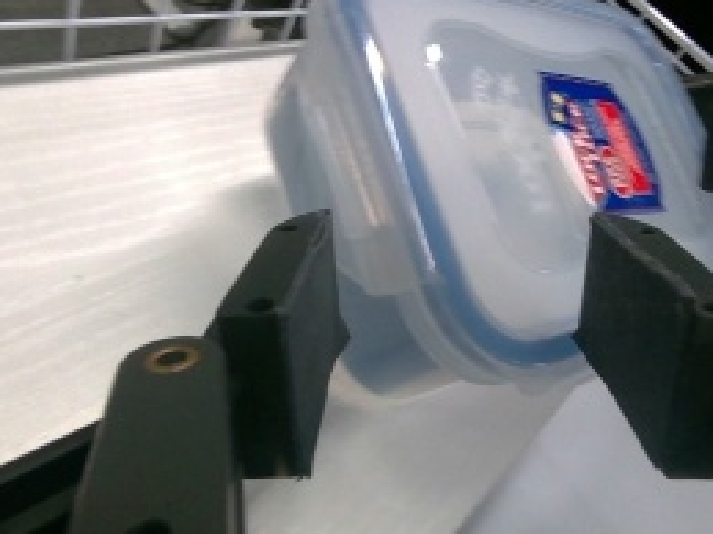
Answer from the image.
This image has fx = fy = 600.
> Is distance camera to point (678, 441) smaller than 4.2 cm? Write 1 for yes and 0 for no.
0
> point (593, 516) or point (637, 361) nearer to camera
Point (637, 361).
> Please report how much more distance separates the camera from point (684, 510) than from point (631, 312). Measure in centimeters.
33.8 cm.
> Say the depth of point (141, 466). Measure in centimeters.
6.0 cm.
